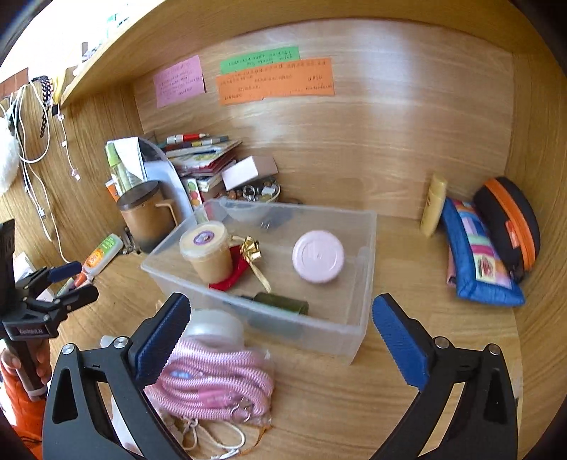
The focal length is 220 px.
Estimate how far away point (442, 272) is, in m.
0.249
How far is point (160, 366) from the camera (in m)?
0.067
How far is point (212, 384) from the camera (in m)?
0.145
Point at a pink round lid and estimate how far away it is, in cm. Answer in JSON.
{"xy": [318, 256], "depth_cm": 24.4}
